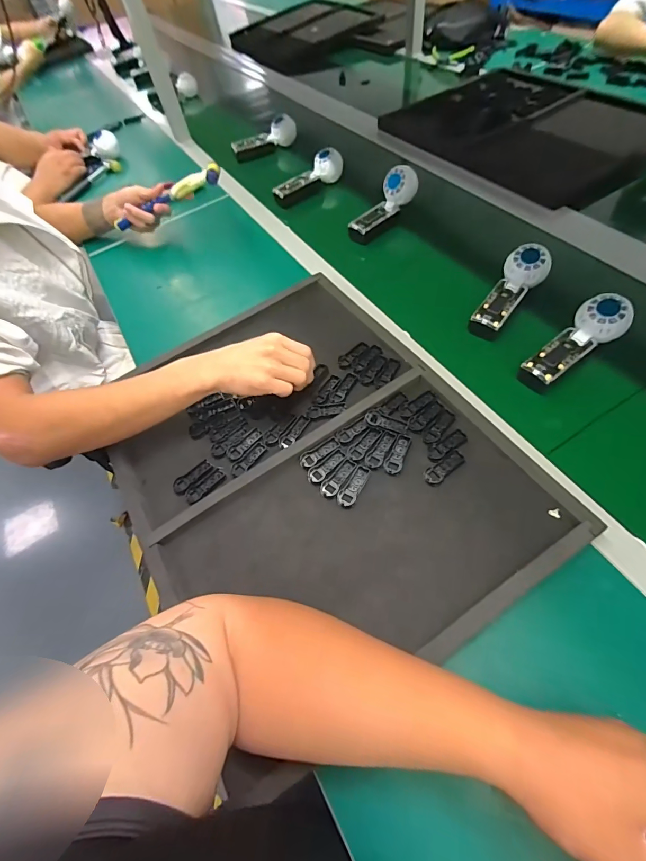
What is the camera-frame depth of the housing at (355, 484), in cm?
45.4
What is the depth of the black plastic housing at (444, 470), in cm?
45.1
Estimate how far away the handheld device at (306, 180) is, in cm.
85.1
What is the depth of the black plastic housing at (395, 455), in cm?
46.7
